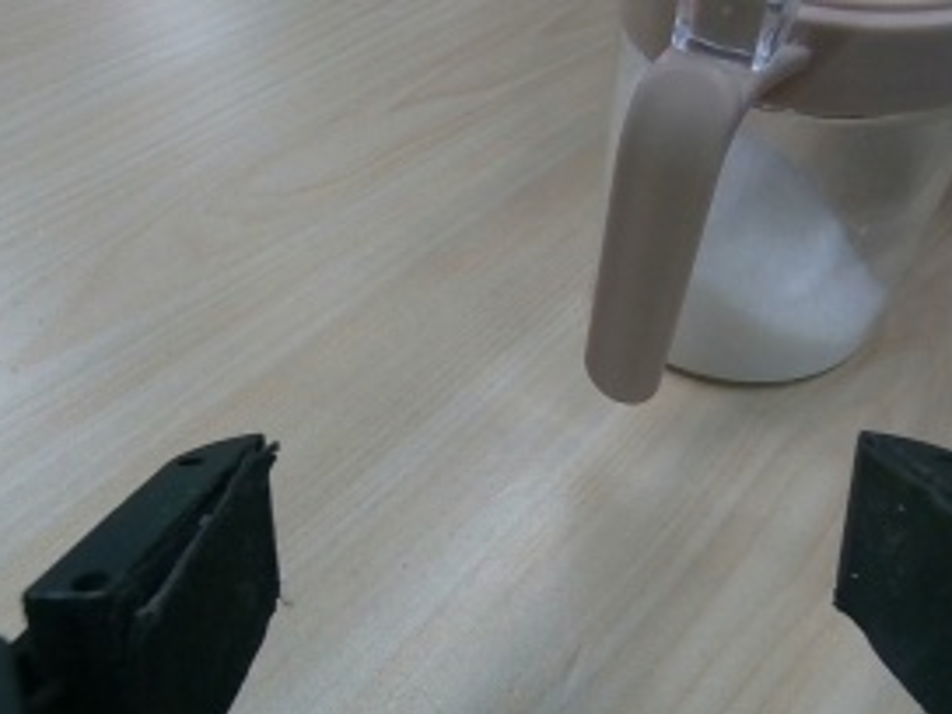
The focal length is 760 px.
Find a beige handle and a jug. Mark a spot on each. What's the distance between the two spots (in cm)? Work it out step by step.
Beige handle: pixel (698, 92), depth ≈ 12.1 cm
Jug: pixel (796, 110), depth ≈ 13.6 cm
Difference across the image ≈ 2.2 cm
Depth difference = 13.6 - 12.1 = 1.5 cm
Total distance = √(difference across the image² + depth difference²) = √(2.2² + 1.5²) = 2.7 cm
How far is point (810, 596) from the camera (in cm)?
16.2
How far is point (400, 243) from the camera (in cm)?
23.5
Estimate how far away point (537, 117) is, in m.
0.28
